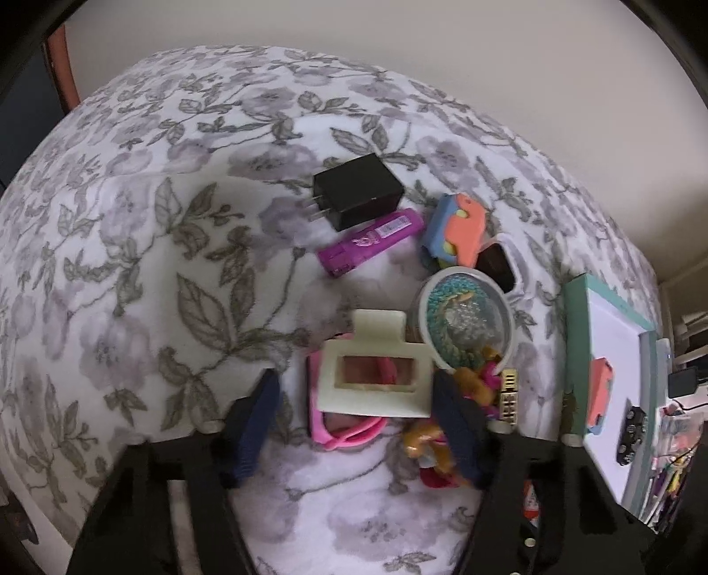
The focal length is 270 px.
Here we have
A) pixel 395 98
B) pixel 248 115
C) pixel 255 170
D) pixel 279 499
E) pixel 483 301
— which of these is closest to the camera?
pixel 279 499

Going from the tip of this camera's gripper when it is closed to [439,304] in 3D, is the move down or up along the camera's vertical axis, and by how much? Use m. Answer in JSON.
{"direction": "up", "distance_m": 0.035}

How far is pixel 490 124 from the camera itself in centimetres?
28.7

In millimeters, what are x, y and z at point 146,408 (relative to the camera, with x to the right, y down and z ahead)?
(-126, 64, 122)

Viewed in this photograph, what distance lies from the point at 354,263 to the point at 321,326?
4.4 centimetres

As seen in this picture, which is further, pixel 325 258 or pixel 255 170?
pixel 255 170

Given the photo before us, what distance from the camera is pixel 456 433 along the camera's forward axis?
3.19 inches

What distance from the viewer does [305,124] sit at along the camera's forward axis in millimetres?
219

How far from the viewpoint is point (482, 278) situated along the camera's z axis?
15.4cm

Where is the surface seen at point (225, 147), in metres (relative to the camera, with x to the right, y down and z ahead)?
(-0.115, -0.140, 0.195)

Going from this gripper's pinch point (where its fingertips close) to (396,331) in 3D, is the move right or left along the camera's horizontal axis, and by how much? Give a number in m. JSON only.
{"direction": "right", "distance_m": 0.020}

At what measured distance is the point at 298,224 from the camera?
179 mm

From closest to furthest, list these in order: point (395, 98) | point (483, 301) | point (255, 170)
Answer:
1. point (483, 301)
2. point (255, 170)
3. point (395, 98)

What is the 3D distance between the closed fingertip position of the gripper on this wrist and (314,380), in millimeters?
20

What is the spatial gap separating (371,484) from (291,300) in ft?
0.397

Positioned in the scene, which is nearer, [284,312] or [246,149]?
[284,312]

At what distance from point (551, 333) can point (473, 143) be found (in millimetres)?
223

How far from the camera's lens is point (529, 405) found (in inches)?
6.53

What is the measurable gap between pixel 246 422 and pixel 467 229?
18.2cm

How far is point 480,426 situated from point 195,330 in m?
0.155

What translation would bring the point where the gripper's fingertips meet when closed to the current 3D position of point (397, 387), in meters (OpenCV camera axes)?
(0.020, 0.003, -0.012)

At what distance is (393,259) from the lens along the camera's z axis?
183 millimetres

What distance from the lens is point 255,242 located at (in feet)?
0.557

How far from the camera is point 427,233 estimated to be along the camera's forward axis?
180 millimetres

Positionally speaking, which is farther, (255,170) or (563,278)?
(563,278)

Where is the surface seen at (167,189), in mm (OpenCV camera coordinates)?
(-148, -92, 165)
